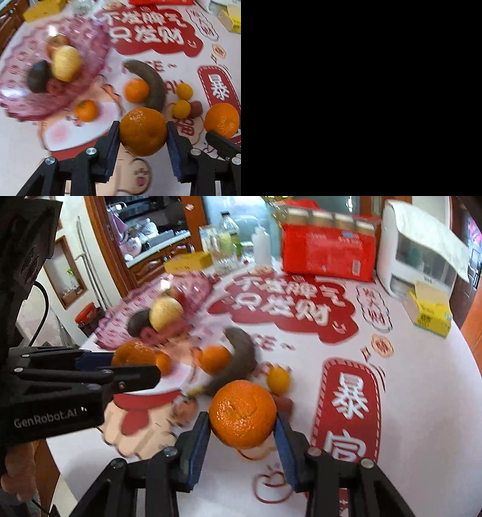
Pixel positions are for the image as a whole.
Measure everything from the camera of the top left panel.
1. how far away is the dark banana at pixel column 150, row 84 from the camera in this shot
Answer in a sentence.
The depth is 252 mm.
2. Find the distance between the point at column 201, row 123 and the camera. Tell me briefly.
237 mm, roughly.
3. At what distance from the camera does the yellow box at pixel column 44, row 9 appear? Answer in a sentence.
That's 421 mm.
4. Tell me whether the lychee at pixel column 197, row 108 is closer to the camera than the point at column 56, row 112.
Nope
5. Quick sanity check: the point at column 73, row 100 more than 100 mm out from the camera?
Yep
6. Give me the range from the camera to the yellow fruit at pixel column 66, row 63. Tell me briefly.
236 mm, roughly.
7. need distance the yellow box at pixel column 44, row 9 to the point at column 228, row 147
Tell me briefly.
About 662 mm.
